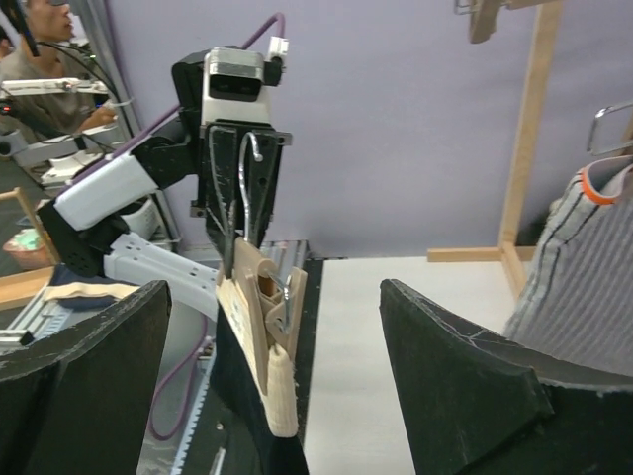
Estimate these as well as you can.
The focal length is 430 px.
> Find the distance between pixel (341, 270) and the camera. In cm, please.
It's about 84.9 cm away.
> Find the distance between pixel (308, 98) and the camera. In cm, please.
It's about 75.5 cm away.
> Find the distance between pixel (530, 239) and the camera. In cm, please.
It's about 84.4 cm away.
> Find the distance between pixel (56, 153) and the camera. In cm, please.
It's about 78.5 cm away.
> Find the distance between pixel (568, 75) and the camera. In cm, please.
It's about 70.4 cm away.
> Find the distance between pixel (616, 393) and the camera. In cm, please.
It's about 4.9 cm away.
